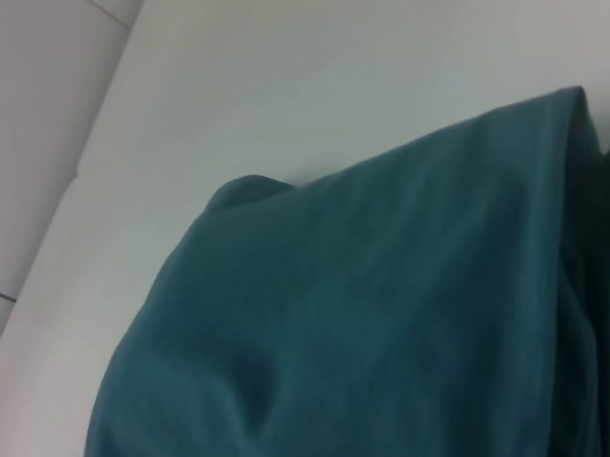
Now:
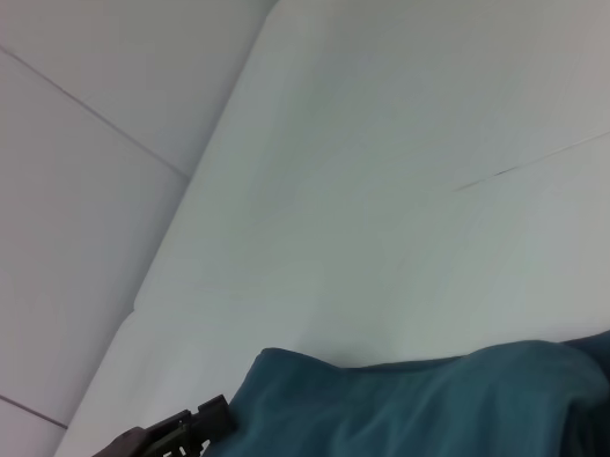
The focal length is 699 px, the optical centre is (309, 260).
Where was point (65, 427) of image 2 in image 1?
[14, 300]
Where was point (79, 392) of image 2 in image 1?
[26, 264]
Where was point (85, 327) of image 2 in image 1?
[26, 196]
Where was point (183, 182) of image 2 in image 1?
[123, 34]
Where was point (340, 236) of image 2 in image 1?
[297, 76]
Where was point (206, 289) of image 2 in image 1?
[153, 147]
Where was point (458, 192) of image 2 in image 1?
[430, 12]
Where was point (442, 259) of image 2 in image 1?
[412, 89]
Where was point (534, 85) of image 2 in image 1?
out of view
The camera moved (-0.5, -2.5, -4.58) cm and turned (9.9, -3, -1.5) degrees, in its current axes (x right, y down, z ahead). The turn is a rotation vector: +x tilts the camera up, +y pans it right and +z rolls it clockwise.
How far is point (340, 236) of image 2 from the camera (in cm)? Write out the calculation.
Same point in image 1: (297, 76)
Lens distortion: small
Corrected for the turn = (297, 76) rotated by (-9.9, 3, 1.5) degrees = (337, 201)
Shift in y = 201 - 236 = -35 px
Pixels from centre = 201 - 260 = -59 px
Depth = (focal length × move down - pixels from centre × move ahead) / shift = (699 × (-2.5) - (-59) × (-4.58)) / (-35) = (-1747.5 - 270.22) / (-35) = -2017.72 / (-35) = 57.6 cm
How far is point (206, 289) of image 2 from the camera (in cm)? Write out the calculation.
Same point in image 1: (153, 147)
Lens distortion: small
Corrected for the turn = (153, 147) rotated by (-9.9, 3, 1.5) degrees = (194, 266)
Shift in y = 266 - 289 = -23 px
Pixels from centre = 266 - 260 = 6 px
Depth = (focal length × move down - pixels from centre × move ahead) / shift = (699 × (-2.5) - 6 × (-4.58)) / (-23) = (-1747.5 - (-27.48)) / (-23) = -1720.02 / (-23) = 74.8 cm
